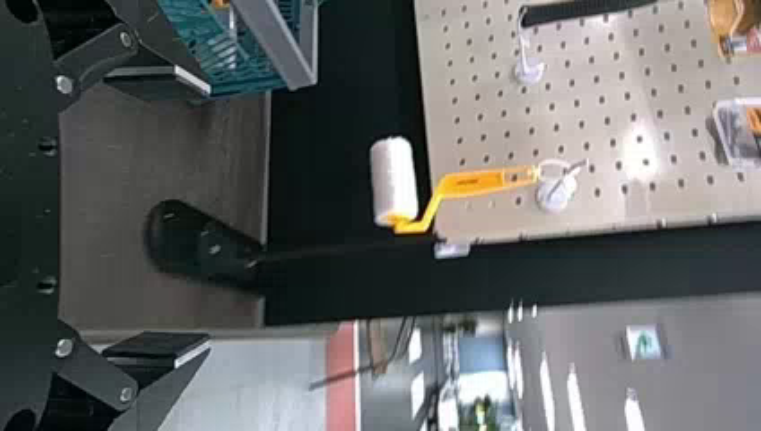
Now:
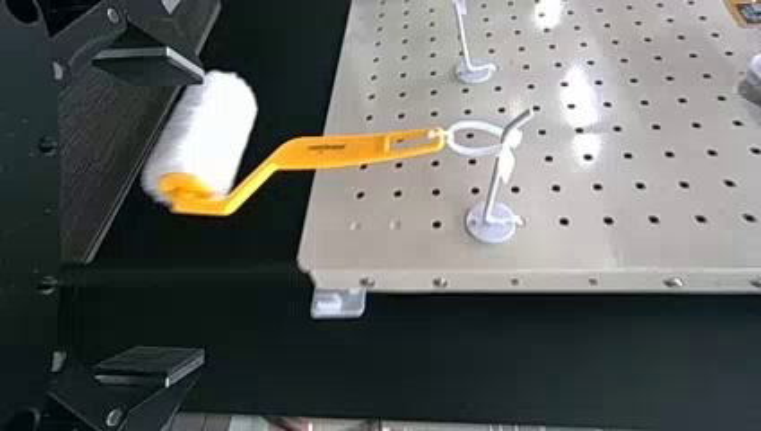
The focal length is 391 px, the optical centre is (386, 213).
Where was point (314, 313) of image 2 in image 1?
[437, 256]
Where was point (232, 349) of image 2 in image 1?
[388, 281]
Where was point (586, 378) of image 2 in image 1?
[608, 276]
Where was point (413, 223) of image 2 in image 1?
[503, 203]
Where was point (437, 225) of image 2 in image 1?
[518, 202]
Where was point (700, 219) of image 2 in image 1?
[681, 184]
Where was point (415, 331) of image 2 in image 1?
[503, 259]
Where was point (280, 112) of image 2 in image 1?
[366, 99]
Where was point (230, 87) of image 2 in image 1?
[401, 148]
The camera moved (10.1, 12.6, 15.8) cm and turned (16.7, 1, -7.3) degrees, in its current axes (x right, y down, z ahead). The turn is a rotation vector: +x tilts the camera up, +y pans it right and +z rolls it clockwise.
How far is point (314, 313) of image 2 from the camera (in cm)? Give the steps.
Match in image 1: (437, 256)
Lens distortion: small
Corrected for the turn = (437, 256) rotated by (-16.7, -1, 7.3) degrees = (420, 385)
Shift in x = 420 − 314 = 106 px
Pixels from centre = 420 − 386 = 34 px
Depth = (focal length × move right − pixels from centre × move ahead) ÷ shift = (391 × 10.1 − 34 × 15.8) ÷ 106 = (3949.1 − 537.2) ÷ 106 = 3411.9 ÷ 106 = 32.2 cm
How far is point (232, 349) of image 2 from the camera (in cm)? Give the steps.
Match in image 1: (388, 281)
Lens distortion: small
Corrected for the turn = (388, 281) rotated by (-16.7, -1, 7.3) degrees = (364, 407)
Shift in x = 364 − 232 = 132 px
Pixels from centre = 364 − 386 = -22 px
Depth = (focal length × move right − pixels from centre × move ahead) ÷ shift = (391 × 10.1 − (-22) × 15.8) ÷ 132 = (3949.1 − (-347.6)) ÷ 132 = 4296.7 ÷ 132 = 32.6 cm
